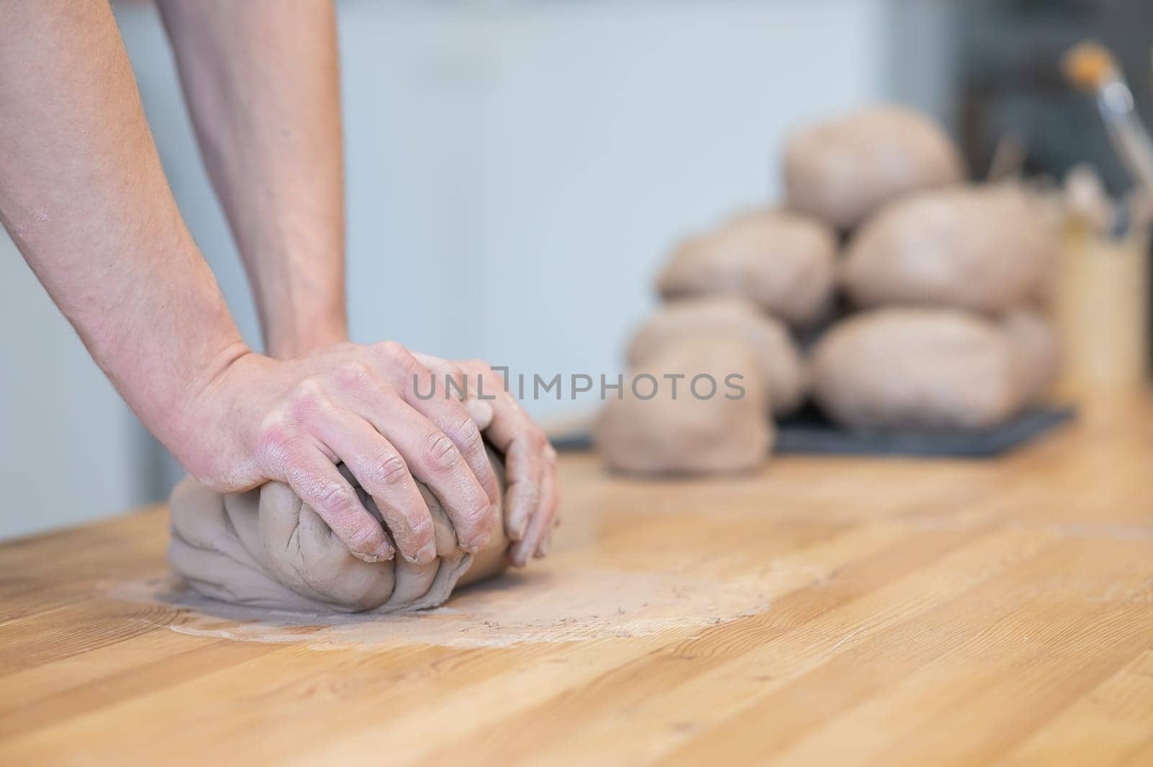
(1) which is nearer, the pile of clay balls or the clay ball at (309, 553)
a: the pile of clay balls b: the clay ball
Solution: b
